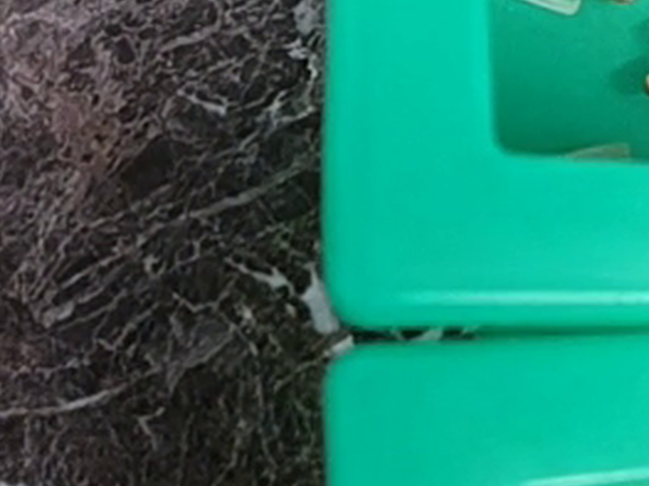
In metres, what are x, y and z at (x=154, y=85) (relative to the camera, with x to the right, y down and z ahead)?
(-0.035, -0.033, 0.172)

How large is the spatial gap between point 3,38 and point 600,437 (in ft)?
0.521

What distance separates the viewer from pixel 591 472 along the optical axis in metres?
0.051

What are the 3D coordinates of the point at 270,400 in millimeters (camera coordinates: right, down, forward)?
(-11, 31, 164)

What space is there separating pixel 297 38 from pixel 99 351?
3.00 inches

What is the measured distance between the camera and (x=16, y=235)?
0.164m

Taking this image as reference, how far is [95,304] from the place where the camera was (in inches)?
6.44

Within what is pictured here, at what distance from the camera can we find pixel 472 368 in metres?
0.051

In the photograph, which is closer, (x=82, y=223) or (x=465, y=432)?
(x=465, y=432)

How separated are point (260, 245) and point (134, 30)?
5.4 centimetres

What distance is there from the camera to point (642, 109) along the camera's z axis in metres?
0.133

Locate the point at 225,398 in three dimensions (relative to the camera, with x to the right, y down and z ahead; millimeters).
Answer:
(-19, 30, 163)

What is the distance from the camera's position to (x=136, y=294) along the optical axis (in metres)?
0.165

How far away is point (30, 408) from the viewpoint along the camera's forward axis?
159 mm

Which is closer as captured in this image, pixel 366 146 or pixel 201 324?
pixel 366 146

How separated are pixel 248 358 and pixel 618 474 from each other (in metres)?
0.119

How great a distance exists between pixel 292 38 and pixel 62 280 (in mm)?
69

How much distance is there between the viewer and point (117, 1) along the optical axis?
17.5cm

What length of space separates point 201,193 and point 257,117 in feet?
0.064

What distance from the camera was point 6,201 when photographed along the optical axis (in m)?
0.165

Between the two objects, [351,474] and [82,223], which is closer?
[351,474]
